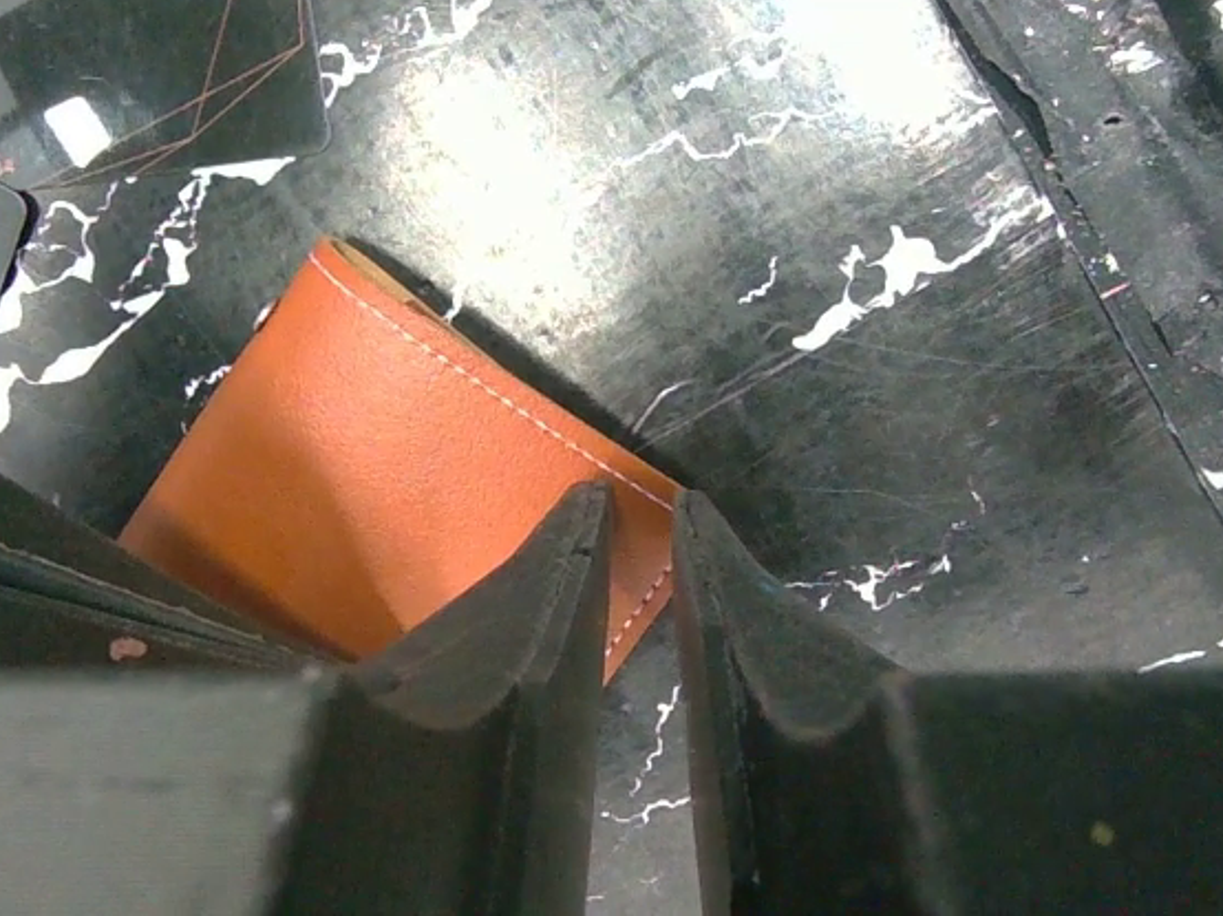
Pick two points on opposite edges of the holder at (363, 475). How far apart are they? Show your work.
Real span ≈ 5.4 cm
Edge pixels: (332, 654), (521, 380)
Apparent span = √((521 - 332)² + (654 - 380)²) = 333 px
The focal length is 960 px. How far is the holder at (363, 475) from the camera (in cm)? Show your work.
Distance = focal length · real span / apparent span = 960 · 5.4 / 333 = 15.6 cm
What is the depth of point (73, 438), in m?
0.169
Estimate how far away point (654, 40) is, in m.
0.149
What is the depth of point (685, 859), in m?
0.173
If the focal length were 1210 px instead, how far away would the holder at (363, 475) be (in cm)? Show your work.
Distance = focal length · real span / apparent span = 1210 · 5.4 / 333 = 19.6 cm
